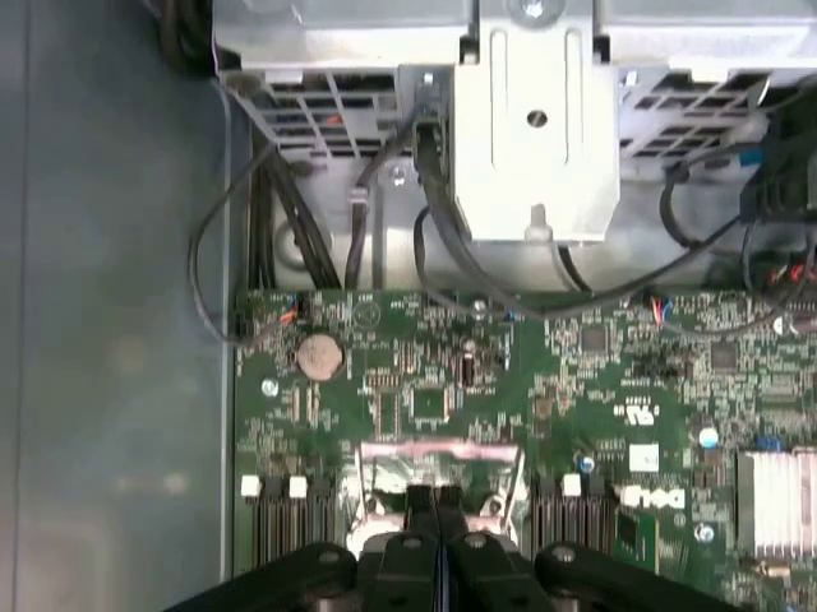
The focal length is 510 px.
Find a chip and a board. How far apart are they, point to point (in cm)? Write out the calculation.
Chip: pixel (724, 351), depth ≈ 22.5 cm
Board: pixel (608, 395), depth ≈ 22.6 cm
Offset in the image plane ≈ 5.6 cm
Depth offset = 22.6 - 22.5 = 0.1 cm
Straight-line distance = √(offset in the image plane² + depth offset²) = √(5.6² + 0.1²) = 5.6 cm
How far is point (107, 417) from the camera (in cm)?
13.7
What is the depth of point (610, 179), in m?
0.147
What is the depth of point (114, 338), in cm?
14.1
